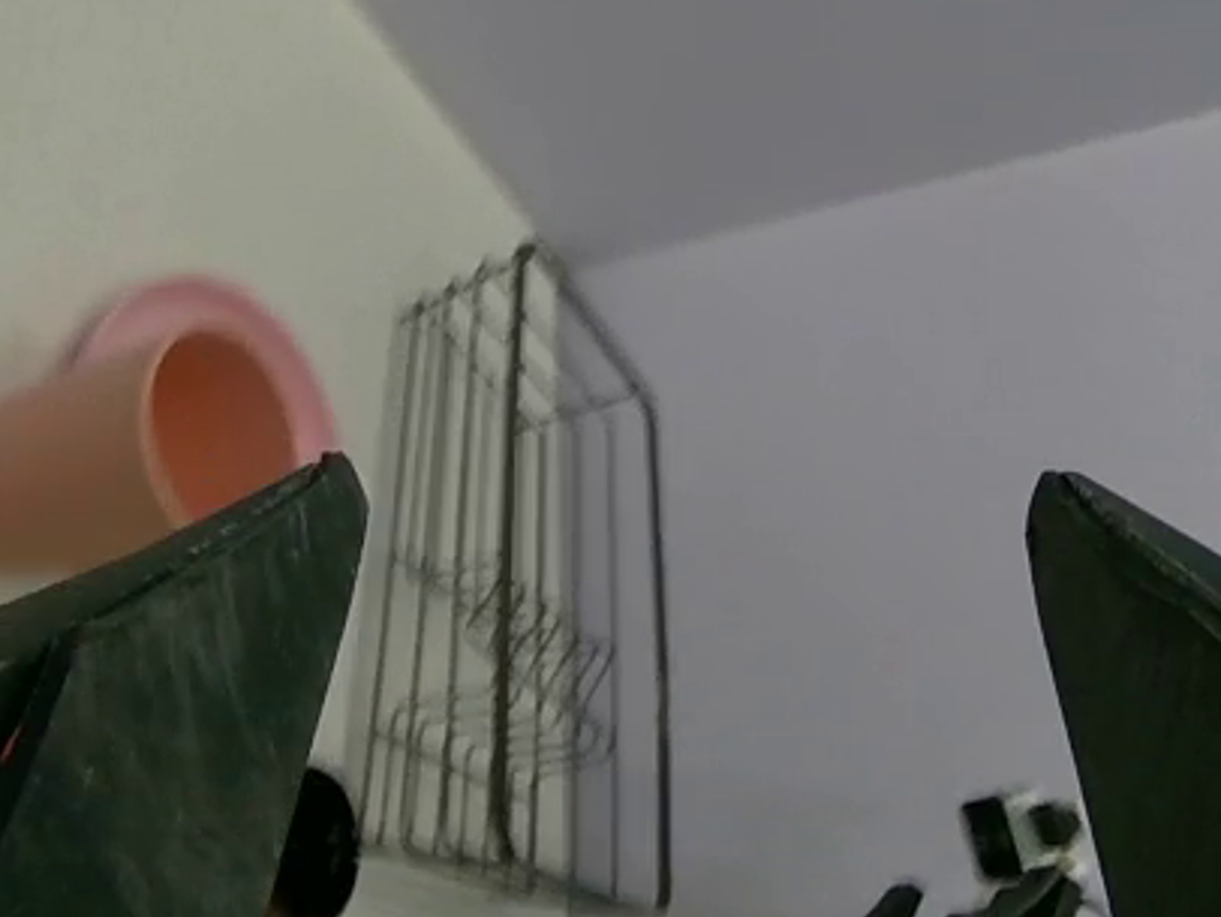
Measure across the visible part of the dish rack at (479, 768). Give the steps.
Actual size ≈ 50.4 cm
Edge pixels: (512, 257), (512, 894)
Size in pixels = 894 − 257 = 637 px
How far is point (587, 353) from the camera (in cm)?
116.4
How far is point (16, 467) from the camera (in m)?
0.408
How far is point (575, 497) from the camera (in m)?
1.093
